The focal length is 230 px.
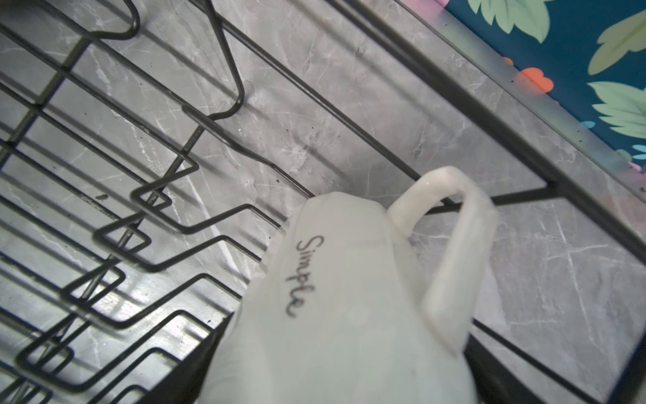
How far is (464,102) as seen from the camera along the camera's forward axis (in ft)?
0.209

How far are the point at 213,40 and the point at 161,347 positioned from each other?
207mm

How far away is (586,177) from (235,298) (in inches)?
12.35

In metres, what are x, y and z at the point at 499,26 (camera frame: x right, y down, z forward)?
(0.136, -0.133, 0.190)

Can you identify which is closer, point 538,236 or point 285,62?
point 285,62

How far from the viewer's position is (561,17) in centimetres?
16.3

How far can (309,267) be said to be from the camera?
72 millimetres

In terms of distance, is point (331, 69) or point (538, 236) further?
point (538, 236)

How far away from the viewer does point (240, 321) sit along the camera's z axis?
68 mm

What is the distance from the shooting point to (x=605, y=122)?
20.8 cm

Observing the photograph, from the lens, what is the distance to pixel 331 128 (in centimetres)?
17.1

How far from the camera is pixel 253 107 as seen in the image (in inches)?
6.43

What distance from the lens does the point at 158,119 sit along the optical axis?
6.11 inches

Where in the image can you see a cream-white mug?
[332, 279]

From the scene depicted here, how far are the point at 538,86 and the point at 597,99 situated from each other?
0.145 ft

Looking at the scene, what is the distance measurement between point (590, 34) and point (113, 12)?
0.332 meters

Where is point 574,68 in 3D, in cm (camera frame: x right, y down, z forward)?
(19.6, -9.8, 18.6)
